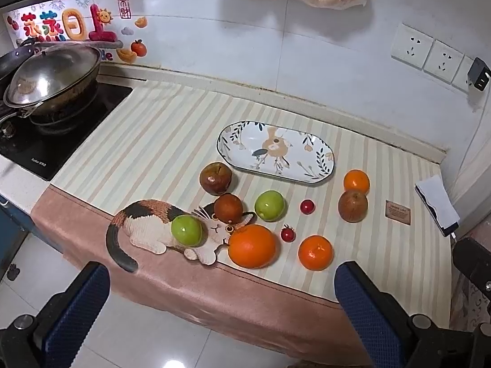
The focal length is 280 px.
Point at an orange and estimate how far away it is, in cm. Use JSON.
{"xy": [314, 249], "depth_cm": 45.6}
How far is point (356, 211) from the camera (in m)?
0.504
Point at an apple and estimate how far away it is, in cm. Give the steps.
Position in the image: (269, 207)
Edge pixels: (259, 216), (281, 194)
Size in the image = √((281 - 259)² + (216 - 194)²) = 31 px
Physical size ≈ 6.0 cm
Distance = focal length · physical size / size in the image = 280 · 6.0 / 31 = 54.2 cm
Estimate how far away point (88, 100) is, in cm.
70.3
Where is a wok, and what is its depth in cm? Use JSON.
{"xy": [53, 77], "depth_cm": 59.1}
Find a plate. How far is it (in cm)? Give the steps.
Position in the image: (254, 146)
Edge pixels: (218, 137), (334, 165)
Size in the image = √((334 - 218)² + (165 - 137)²) = 119 px
Physical size ≈ 28.2 cm
Distance = focal length · physical size / size in the image = 280 · 28.2 / 119 = 66.4 cm
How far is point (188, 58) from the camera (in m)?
0.752
